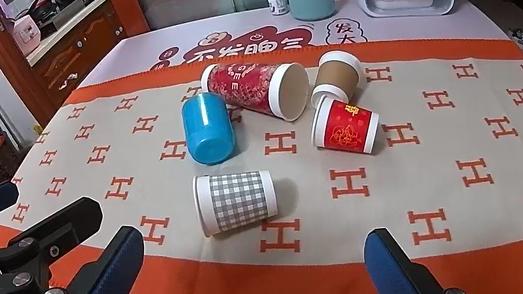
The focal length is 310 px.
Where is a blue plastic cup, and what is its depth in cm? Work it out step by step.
Position in the image: (207, 131)
Opposite edges: (184, 131), (231, 122)
Apparent size = √((231 - 184)² + (131 - 122)²) = 48 px
True size ≈ 6.9 cm
Depth = focal length × true size / apparent size = 310 × 6.9 / 48 = 44.6 cm
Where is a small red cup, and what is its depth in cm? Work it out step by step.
Position in the image: (344, 126)
Opposite edges: (314, 120), (378, 130)
Apparent size = √((378 - 314)² + (130 - 120)²) = 65 px
True size ≈ 8.2 cm
Depth = focal length × true size / apparent size = 310 × 8.2 / 65 = 39.1 cm
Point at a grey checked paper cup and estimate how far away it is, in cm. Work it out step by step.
Position in the image: (235, 202)
Opposite edges: (196, 208), (275, 194)
Apparent size = √((275 - 196)² + (208 - 194)²) = 80 px
True size ≈ 8.7 cm
Depth = focal length × true size / apparent size = 310 × 8.7 / 80 = 33.7 cm
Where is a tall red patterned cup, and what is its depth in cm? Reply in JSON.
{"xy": [255, 87], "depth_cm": 44.7}
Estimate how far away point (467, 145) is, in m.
0.36
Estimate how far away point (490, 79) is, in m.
0.43
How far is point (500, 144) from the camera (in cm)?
34.2
